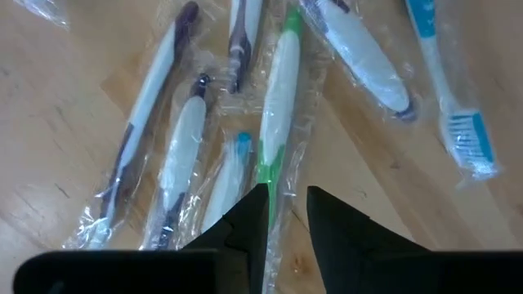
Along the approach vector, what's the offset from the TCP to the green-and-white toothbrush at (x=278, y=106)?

Still 2.4 cm.

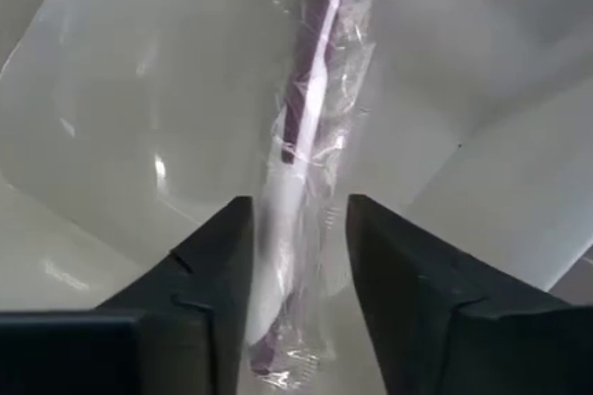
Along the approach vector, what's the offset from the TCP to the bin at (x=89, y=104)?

Still 3.1 cm.

